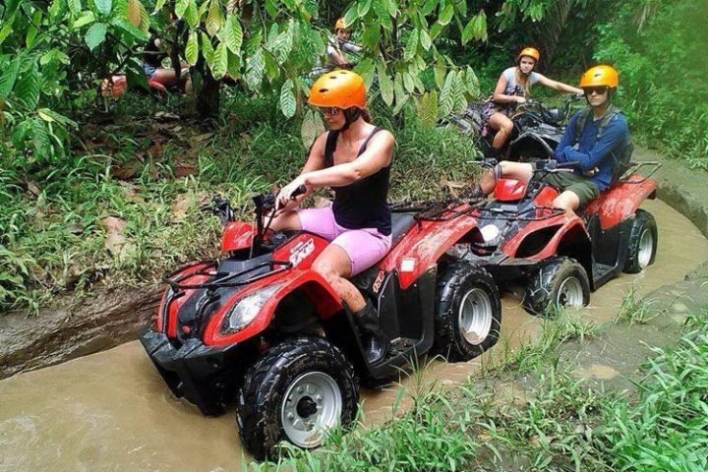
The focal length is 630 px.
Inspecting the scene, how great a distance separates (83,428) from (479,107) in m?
7.51

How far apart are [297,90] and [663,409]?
9.36ft

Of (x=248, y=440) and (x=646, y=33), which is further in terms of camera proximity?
(x=646, y=33)

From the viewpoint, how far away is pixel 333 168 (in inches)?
137

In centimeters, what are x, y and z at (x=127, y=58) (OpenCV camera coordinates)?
(-198, -155, 552)

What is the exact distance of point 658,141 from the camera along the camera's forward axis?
913 centimetres

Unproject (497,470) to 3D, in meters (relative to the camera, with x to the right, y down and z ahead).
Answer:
(0.55, 0.90, 2.42)

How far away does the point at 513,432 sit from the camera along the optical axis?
263cm

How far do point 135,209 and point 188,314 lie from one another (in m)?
1.87

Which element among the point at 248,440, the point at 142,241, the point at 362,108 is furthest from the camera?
the point at 142,241

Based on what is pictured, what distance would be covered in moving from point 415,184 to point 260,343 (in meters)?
3.53

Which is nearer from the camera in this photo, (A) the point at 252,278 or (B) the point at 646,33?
(A) the point at 252,278

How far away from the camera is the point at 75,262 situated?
4.31m

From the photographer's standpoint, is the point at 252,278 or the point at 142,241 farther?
the point at 142,241

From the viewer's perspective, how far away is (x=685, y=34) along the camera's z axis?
365 inches

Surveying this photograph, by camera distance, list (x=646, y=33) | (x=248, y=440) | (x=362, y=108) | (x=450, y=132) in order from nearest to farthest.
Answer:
(x=248, y=440), (x=362, y=108), (x=450, y=132), (x=646, y=33)

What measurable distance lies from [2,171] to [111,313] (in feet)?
4.84

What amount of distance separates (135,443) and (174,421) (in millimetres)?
258

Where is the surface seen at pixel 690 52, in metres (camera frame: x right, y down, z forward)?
(4.92, -2.68, 9.20)

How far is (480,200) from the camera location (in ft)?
16.2

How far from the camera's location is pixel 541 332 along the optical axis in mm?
3678

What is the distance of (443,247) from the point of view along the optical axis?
160 inches

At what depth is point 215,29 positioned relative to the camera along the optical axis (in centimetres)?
352
